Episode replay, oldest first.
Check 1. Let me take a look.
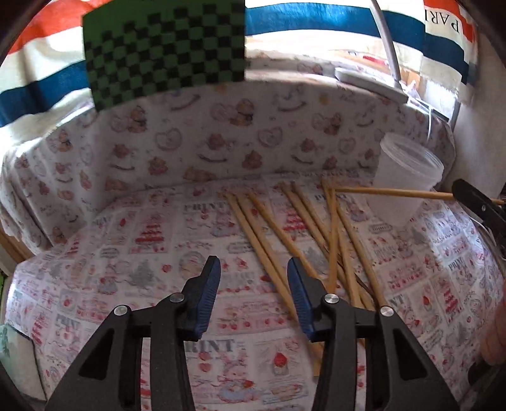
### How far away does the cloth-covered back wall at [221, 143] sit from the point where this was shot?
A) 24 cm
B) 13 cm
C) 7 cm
A

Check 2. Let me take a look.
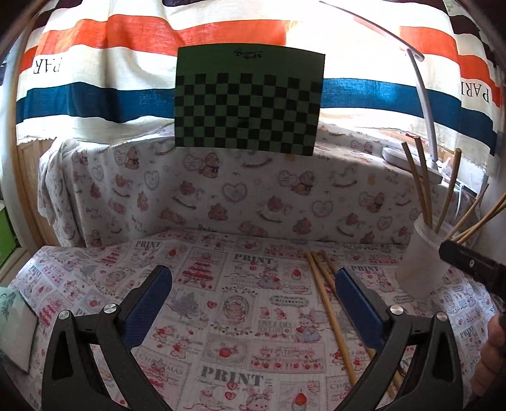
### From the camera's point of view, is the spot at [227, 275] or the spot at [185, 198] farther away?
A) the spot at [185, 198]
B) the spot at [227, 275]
A

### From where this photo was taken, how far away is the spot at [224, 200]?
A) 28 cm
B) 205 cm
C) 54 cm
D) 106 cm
A

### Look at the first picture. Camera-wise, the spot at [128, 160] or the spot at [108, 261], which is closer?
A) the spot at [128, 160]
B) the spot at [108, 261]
B

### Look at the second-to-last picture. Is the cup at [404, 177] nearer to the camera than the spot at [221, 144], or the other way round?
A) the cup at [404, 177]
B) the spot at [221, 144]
A

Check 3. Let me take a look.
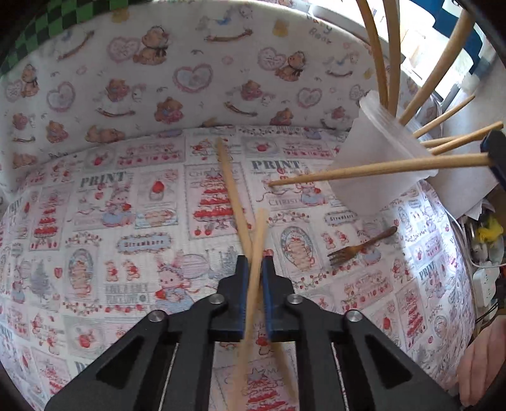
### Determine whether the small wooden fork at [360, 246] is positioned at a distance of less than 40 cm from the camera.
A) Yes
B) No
A

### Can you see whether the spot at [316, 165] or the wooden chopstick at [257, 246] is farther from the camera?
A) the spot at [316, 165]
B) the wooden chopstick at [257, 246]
A

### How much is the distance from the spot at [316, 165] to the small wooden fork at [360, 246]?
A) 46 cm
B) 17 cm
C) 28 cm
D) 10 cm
D

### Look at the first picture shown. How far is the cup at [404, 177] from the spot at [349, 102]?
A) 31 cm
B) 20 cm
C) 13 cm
C

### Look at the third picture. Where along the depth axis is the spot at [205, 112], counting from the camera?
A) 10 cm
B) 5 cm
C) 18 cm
C

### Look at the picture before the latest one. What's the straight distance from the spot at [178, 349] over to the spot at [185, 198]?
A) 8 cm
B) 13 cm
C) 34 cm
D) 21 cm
D

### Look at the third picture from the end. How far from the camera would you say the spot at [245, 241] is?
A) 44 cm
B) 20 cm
B

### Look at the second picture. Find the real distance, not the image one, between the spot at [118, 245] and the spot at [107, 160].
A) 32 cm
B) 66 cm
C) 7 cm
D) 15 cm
D

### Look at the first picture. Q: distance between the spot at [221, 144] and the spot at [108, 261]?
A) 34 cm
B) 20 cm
B

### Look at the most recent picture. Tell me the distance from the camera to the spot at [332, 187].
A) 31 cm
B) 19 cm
B

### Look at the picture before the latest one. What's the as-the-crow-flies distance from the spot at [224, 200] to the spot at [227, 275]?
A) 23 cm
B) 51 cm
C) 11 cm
C

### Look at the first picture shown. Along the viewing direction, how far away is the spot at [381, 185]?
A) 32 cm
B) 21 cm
B

